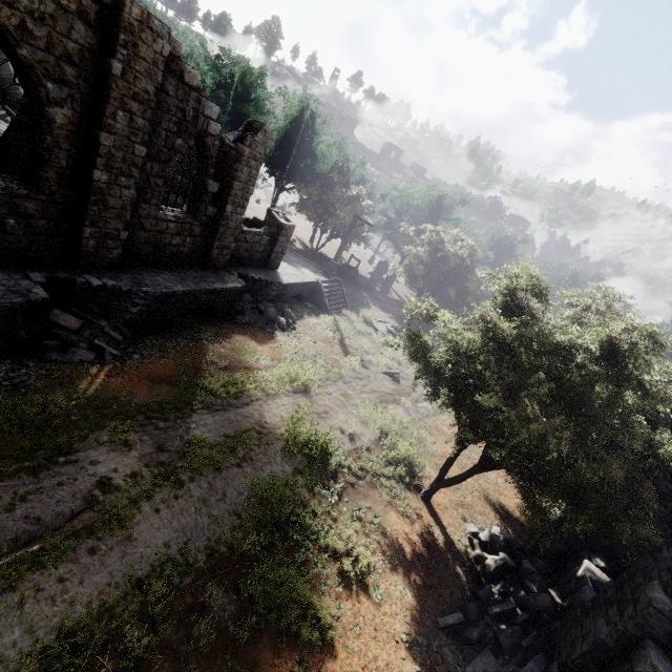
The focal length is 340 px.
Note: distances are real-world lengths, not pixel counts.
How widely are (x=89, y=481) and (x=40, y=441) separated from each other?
48.5 inches

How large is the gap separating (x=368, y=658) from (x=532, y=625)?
183 inches

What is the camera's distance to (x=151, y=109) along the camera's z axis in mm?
9516

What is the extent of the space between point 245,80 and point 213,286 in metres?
26.9

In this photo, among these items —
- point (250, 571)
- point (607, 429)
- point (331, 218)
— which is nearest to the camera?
point (250, 571)

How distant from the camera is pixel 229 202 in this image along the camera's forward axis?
14039 mm

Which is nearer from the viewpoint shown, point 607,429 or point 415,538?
point 607,429

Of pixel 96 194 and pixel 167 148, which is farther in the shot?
pixel 167 148

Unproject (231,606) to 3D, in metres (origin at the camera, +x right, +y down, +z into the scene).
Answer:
(-1.82, 4.71, 5.86)

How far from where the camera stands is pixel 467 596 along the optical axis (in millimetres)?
8391

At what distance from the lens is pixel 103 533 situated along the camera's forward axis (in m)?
5.80

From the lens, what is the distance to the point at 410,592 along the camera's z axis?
7.74 metres

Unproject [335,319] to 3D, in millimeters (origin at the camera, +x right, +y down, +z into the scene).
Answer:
(-34, -1043, 21531)

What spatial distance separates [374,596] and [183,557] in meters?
4.07

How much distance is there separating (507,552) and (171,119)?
16.7 m

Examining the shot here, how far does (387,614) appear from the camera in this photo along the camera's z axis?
702 cm

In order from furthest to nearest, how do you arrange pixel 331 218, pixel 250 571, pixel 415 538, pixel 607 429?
pixel 331 218 → pixel 415 538 → pixel 607 429 → pixel 250 571

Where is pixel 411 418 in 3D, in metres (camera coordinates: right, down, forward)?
(3.44, 3.78, 15.40)

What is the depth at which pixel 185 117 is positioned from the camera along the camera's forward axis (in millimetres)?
10805

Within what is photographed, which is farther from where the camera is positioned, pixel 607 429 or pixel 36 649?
pixel 607 429

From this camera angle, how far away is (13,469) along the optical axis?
19.7 ft

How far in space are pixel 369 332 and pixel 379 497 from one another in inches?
564

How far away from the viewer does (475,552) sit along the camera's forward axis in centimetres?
961
